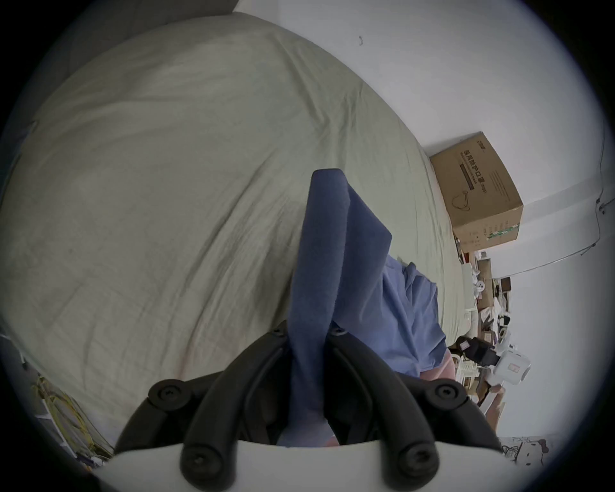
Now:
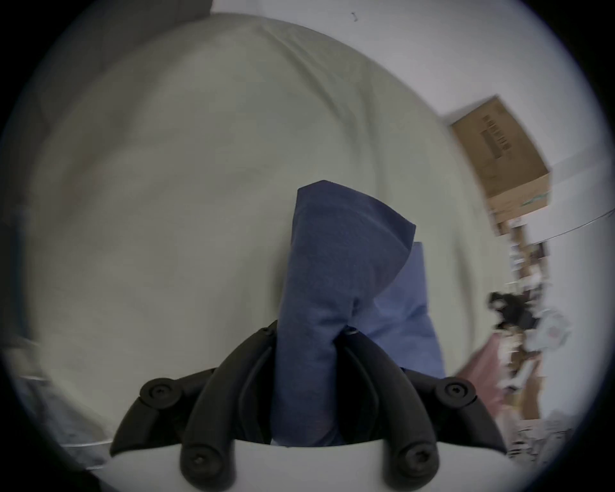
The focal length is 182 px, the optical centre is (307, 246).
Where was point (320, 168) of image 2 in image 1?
[275, 142]
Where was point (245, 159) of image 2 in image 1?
[212, 121]
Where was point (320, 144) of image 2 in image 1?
[281, 126]
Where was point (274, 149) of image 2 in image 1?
[239, 119]
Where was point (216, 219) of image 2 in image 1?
[172, 156]
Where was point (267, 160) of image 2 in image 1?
[230, 126]
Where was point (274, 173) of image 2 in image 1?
[233, 136]
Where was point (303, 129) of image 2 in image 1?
[270, 113]
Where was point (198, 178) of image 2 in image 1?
[170, 125]
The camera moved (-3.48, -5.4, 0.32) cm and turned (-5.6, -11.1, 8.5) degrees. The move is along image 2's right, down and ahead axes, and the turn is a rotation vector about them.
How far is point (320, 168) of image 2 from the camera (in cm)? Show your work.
Same point in image 1: (275, 142)
Lens distortion: too large to triangulate
Depth by eye ≈ 18.1 cm
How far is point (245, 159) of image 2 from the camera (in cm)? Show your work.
Same point in image 1: (212, 121)
Lens distortion: too large to triangulate
Depth by eye ≈ 14.9 cm
